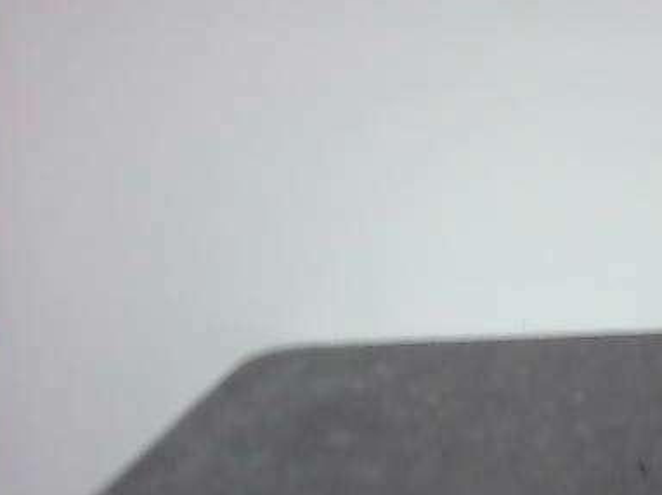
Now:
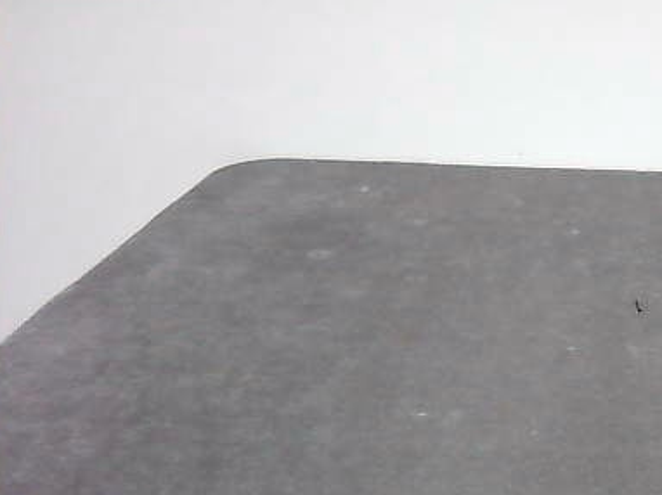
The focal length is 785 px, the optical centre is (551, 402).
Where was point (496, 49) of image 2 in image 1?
[496, 238]
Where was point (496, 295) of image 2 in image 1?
[506, 466]
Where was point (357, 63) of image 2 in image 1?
[372, 259]
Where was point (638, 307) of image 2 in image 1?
[643, 468]
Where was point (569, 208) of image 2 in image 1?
[572, 374]
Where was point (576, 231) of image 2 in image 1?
[579, 396]
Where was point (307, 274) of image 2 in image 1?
[328, 458]
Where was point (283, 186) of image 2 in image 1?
[305, 372]
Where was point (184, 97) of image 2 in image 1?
[214, 299]
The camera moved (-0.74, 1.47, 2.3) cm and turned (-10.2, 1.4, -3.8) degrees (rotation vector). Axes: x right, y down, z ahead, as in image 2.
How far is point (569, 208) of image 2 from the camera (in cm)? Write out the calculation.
Same point in image 1: (572, 374)
Lens distortion: small
Without the rotation = (572, 374) rotated by (10.2, -1.4, 3.8) degrees = (560, 233)
Shift in y = 233 - 208 = 25 px
Pixels from centre = 233 - 402 = -169 px
Depth = (focal length * move down - pixels from centre * move ahead) / shift = (785 * 1.47 - (-169) * 2.3) / 25 = (1153.95 - (-388.7)) / 25 = 1542.65 / 25 = 61.7 cm
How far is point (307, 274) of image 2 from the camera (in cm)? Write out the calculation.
Same point in image 1: (328, 458)
Lens distortion: small
Without the rotation = (328, 458) rotated by (10.2, -1.4, 3.8) degrees = (307, 302)
Shift in y = 302 - 274 = 28 px
Pixels from centre = 302 - 402 = -100 px
Depth = (focal length * move down - pixels from centre * move ahead) / shift = (785 * 1.47 - (-100) * 2.3) / 28 = (1153.95 - (-230)) / 28 = 1383.95 / 28 = 49.4 cm
